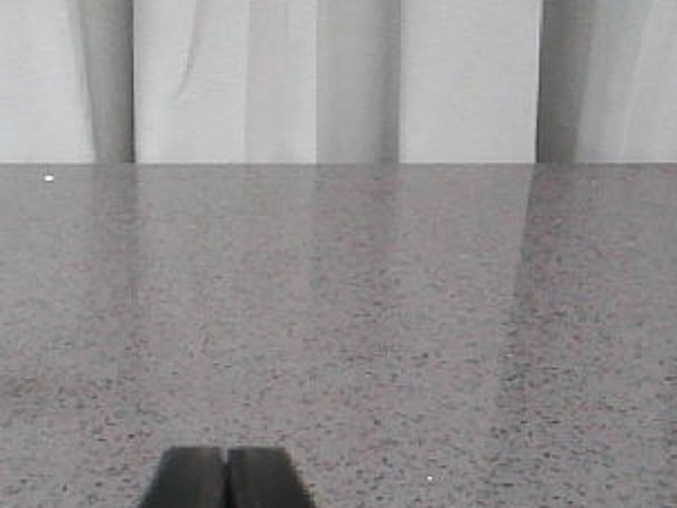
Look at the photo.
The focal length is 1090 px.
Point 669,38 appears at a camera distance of 745mm.
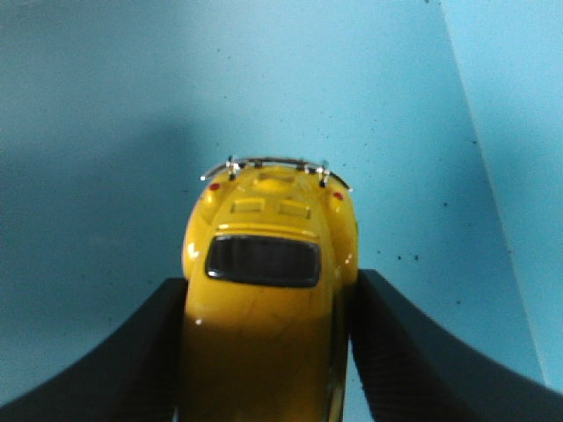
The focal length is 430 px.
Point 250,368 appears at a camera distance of 86mm.
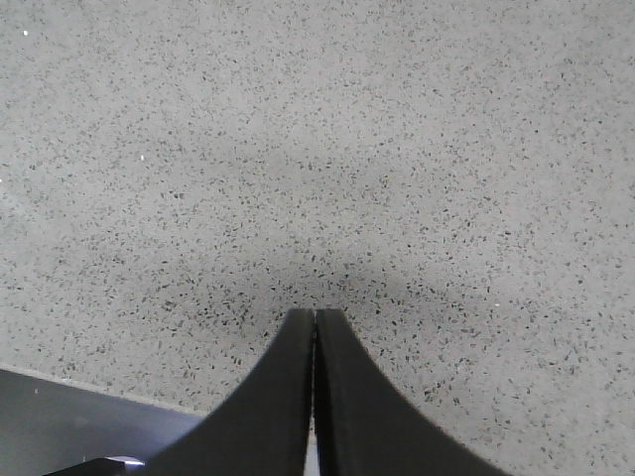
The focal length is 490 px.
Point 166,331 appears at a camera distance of 270mm.
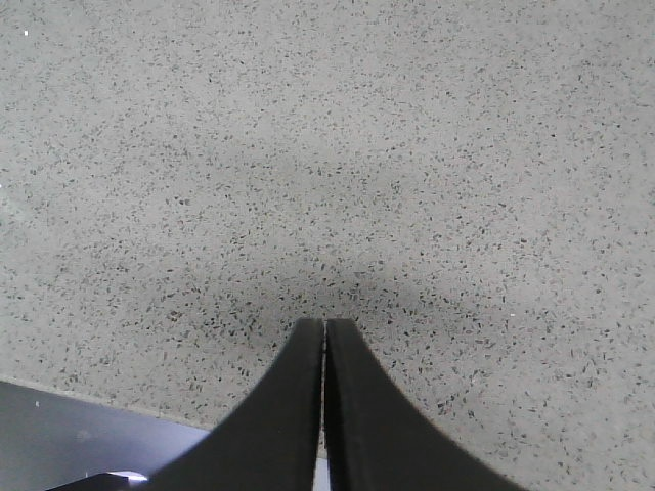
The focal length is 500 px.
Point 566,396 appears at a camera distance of 249mm.
